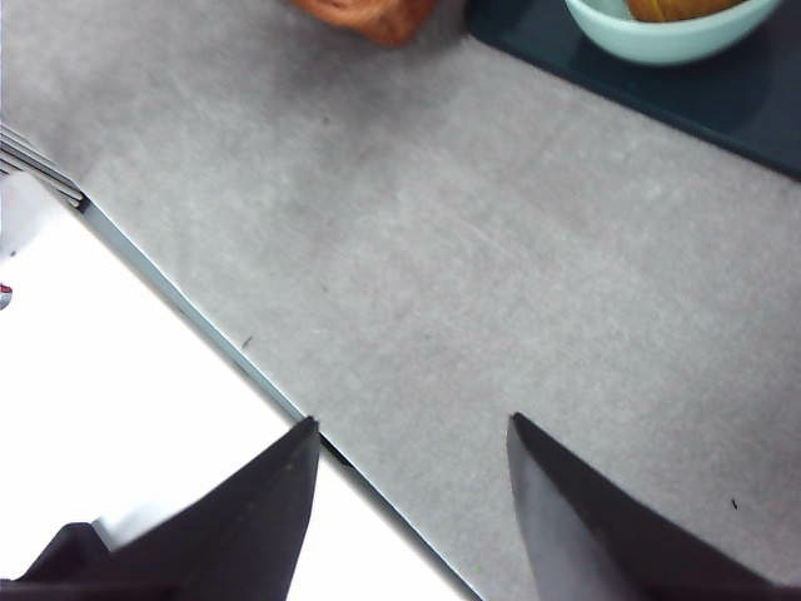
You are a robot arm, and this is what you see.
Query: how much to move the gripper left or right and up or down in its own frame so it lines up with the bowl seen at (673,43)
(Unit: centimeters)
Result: In gripper coordinates, pointing the fingers straight at the bowl seen at (673,43) calls for a shift of 13 cm to the right and 9 cm up.
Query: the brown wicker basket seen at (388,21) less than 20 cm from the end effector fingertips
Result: No.
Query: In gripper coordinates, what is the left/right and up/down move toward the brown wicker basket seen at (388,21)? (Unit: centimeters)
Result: It's 1 cm to the left and 11 cm up.
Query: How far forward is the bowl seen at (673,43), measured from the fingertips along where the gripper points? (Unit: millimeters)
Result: I'd say 193 mm.
